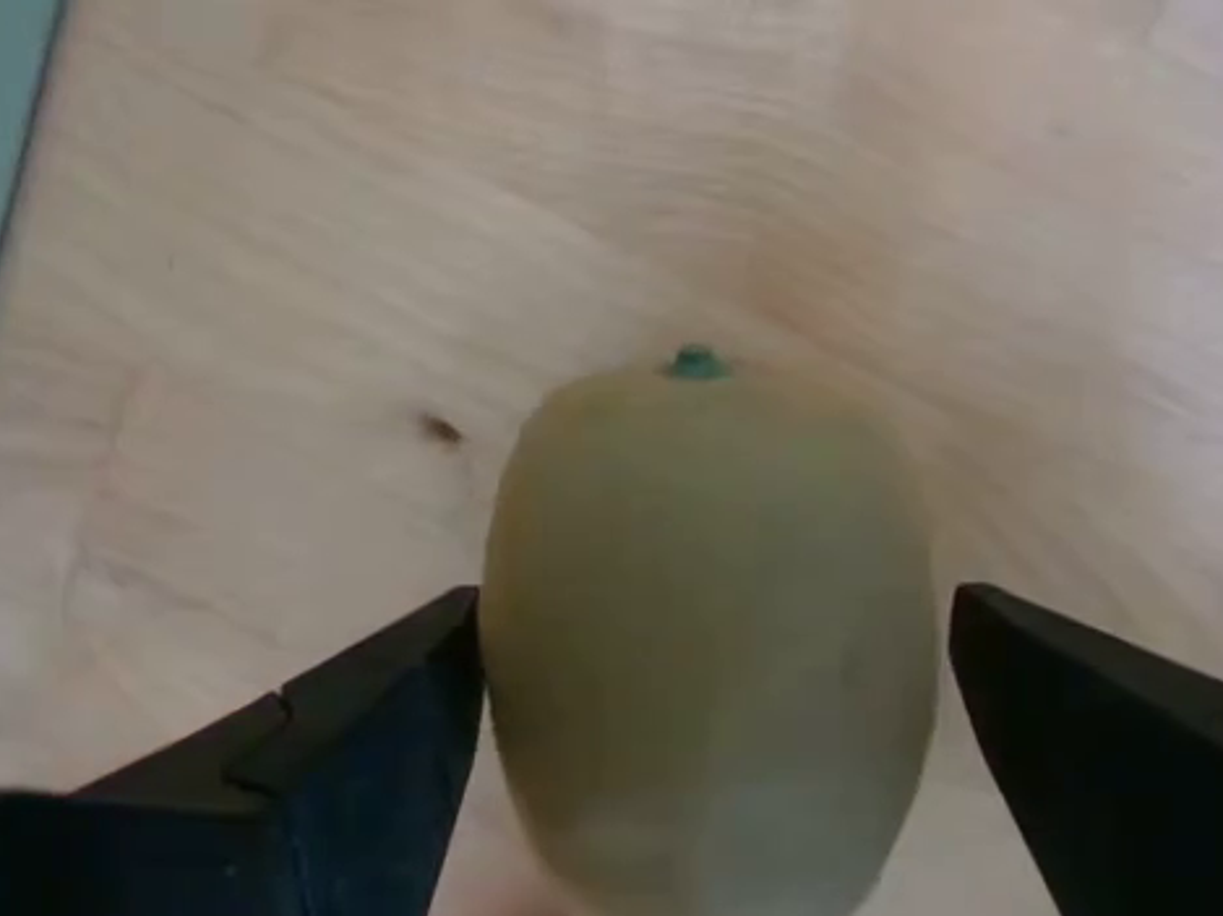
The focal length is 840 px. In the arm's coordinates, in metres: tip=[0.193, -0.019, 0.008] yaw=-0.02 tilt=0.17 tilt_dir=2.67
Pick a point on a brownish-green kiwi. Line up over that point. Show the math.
Brownish-green kiwi: at (710, 635)
Spot straight below the gripper: (715, 616)
Error right in the image ≈ 0.000 m
Error up in the image ≈ 0.008 m, after correcting for the viewing angle (in raw pixels, the point is below the landing spot)
Image right, in the arm's axes = (cos(yaw), sin(yaw)) = (cos(-0.02), sin(-0.02)) = (1.000, -0.020)
Image up, in the arm's axes = (-sin(yaw), cos(yaw)) = (0.020, 1.000)
Move = error right · image right + error up · image up = 0.000 · (1.000, -0.020) + 0.008 · (0.020, 1.000) = (0.000, 0.008) m
Goal = tip + move = (0.193, -0.019) + (0.000, 0.008) = (0.193, -0.011) m
Length of the move = √(0.000² + 0.008²) = 0.008 m
Lined up before the move (within 0.02 m)? 0.008 < 0.02, so yes
